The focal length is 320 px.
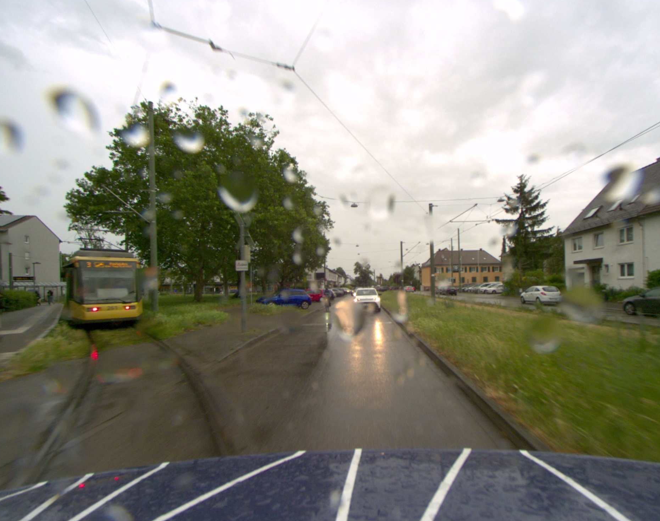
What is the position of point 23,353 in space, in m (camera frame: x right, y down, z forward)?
(-7.15, 2.24, 8.12)

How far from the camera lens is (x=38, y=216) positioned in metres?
61.4

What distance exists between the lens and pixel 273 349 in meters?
8.83

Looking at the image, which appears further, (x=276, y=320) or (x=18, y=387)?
(x=276, y=320)

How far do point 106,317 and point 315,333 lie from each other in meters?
8.20

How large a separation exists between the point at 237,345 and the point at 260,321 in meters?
5.98

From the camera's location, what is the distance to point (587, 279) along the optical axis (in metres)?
28.0

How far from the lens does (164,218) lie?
2031 centimetres

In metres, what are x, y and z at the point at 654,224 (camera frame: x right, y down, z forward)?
(23.37, -2.58, 21.40)

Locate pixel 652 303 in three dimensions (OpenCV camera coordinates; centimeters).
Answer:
(1480, 194, 1335)

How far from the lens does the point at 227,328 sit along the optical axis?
12989mm

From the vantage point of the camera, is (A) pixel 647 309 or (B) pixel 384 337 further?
(A) pixel 647 309

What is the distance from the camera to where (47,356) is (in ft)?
27.4

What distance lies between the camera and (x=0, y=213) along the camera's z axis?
43.5 ft

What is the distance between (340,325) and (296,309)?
26.3ft

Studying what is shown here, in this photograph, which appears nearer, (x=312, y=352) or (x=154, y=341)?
(x=312, y=352)

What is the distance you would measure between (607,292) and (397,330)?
2537 centimetres

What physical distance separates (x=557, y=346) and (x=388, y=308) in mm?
14972

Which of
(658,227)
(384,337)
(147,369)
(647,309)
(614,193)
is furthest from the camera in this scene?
(614,193)

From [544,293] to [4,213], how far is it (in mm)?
29690

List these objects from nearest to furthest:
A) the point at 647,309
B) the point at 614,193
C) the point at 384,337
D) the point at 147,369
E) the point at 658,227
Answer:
the point at 147,369
the point at 384,337
the point at 647,309
the point at 658,227
the point at 614,193

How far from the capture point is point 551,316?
14138mm

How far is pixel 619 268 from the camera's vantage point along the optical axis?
24383 mm
